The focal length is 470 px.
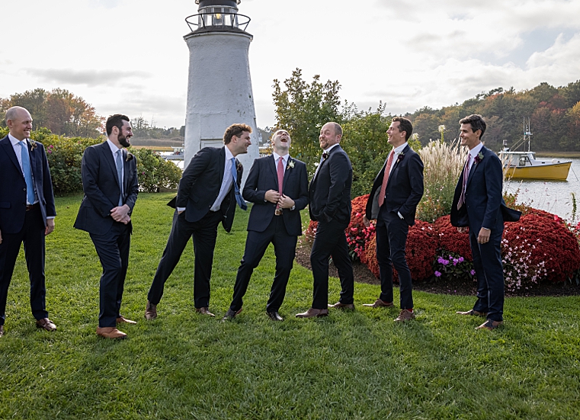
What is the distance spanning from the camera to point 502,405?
11.5 ft

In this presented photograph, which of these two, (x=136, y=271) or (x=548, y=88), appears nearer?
(x=136, y=271)

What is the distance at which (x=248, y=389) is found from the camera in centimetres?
363

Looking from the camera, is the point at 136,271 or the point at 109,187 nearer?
the point at 109,187

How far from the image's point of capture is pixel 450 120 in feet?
124

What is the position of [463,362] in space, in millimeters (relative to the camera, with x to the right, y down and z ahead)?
(1525, 1339, 4189)

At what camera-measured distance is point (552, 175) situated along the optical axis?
35.2 m

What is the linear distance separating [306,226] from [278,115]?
299 inches

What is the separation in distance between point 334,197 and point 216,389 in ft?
7.87

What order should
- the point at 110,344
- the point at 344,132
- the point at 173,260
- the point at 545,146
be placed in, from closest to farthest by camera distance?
the point at 110,344 < the point at 173,260 < the point at 344,132 < the point at 545,146

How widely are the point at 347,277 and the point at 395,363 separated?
5.18 feet

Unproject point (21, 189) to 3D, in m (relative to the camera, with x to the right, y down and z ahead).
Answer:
(-2.62, -0.20, 4.46)

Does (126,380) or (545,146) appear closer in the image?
(126,380)

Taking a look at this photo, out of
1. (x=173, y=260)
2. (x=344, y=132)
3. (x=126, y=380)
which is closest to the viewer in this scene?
(x=126, y=380)

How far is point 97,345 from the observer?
433cm

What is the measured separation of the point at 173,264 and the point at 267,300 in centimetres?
126

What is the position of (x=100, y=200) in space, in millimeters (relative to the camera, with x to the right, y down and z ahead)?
(-1855, -89, 4496)

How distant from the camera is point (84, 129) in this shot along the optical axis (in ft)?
135

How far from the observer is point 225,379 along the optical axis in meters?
3.75

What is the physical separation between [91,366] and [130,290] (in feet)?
7.77

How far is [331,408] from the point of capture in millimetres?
3418

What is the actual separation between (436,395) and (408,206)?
2124 millimetres

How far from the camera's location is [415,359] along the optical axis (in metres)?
4.22
